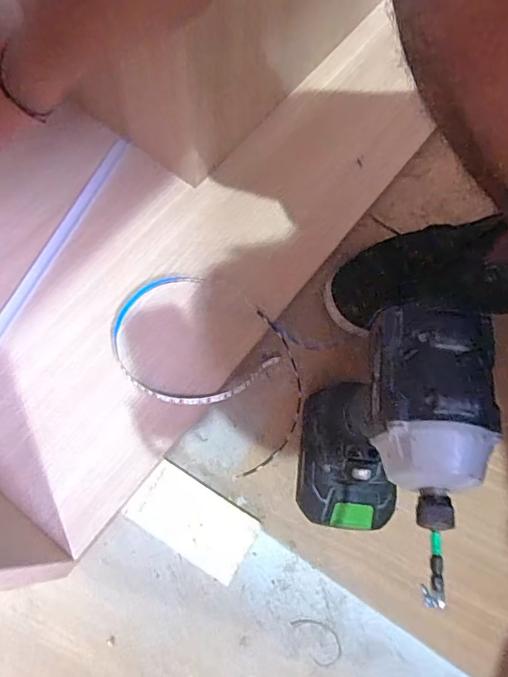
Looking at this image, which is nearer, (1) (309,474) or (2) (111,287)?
(1) (309,474)

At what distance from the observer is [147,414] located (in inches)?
16.91

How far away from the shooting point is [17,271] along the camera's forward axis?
0.50 meters

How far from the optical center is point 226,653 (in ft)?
1.33

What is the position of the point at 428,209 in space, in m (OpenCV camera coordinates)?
(0.198, -0.146, 0.591)

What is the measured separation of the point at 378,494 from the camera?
1.358 feet

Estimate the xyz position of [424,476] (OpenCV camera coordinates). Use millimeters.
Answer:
(86, 71, 254)

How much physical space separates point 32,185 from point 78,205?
2.42 inches

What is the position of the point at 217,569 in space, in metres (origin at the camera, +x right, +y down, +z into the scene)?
(-0.032, 0.198, 0.409)

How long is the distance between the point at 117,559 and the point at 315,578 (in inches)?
7.00

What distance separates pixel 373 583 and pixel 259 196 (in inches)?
15.45

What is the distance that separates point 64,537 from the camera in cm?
39.2

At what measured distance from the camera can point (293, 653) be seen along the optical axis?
40.7 cm

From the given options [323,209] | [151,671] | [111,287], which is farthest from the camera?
[323,209]

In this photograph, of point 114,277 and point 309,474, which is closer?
point 309,474

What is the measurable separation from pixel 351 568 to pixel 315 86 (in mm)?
521

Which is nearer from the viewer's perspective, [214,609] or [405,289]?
[214,609]

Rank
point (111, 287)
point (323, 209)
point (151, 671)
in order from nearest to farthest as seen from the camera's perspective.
point (151, 671)
point (111, 287)
point (323, 209)

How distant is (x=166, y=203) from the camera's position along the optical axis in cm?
52.3

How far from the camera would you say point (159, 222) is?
0.51 metres

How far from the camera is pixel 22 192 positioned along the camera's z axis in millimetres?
520

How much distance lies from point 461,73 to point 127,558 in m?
0.42

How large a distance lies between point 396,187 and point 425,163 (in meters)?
0.04
